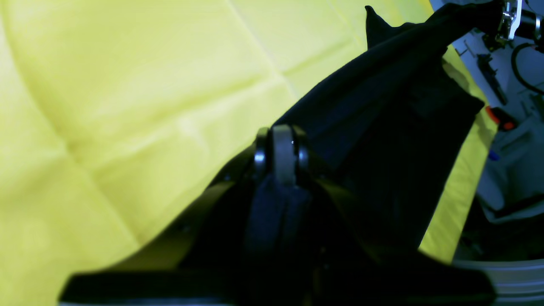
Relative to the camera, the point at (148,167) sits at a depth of 19.6 cm.
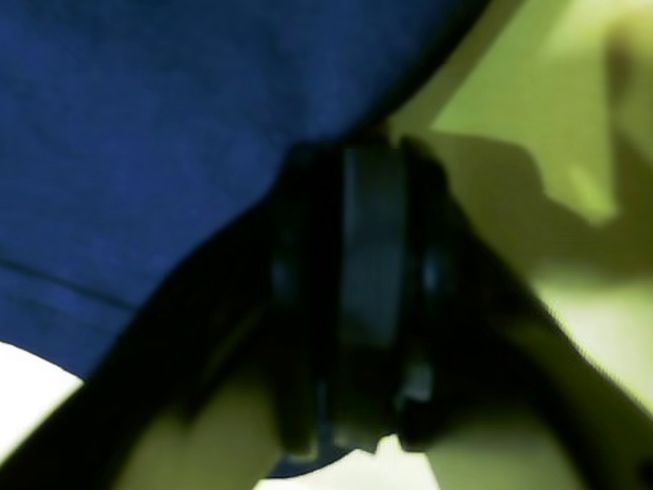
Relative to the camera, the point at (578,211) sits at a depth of 10.8 cm.
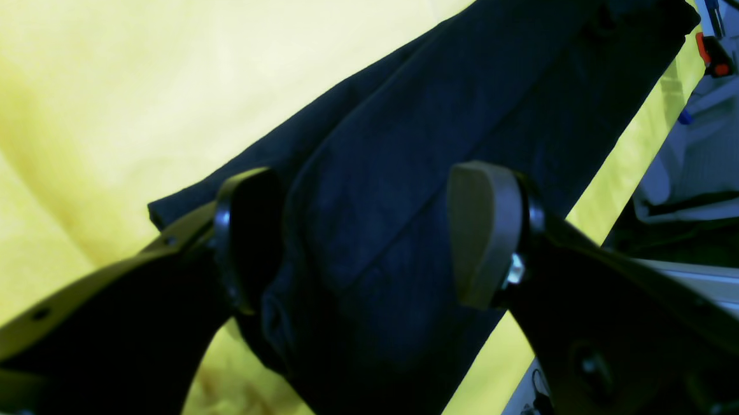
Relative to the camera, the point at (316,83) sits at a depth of 18.6 cm.
